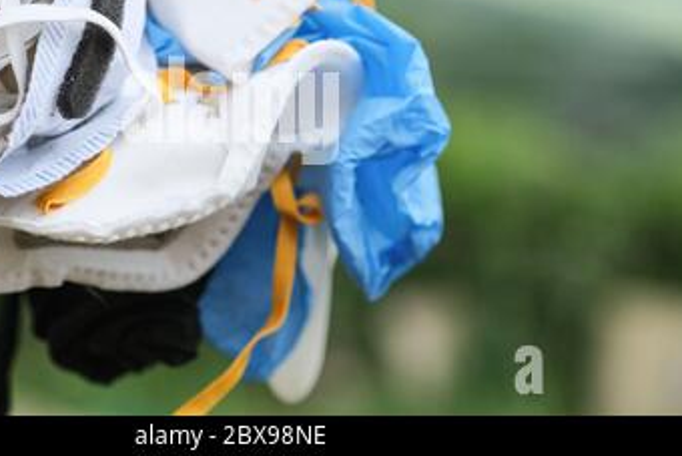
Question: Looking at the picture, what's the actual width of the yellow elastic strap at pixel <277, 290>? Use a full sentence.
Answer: The real width of the yellow elastic strap at pixel <277, 290> is roughly 0.6 cm.

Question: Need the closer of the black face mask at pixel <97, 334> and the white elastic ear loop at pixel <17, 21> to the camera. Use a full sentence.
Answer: Out of the black face mask at pixel <97, 334> and the white elastic ear loop at pixel <17, 21>, closest to the camera is the white elastic ear loop.

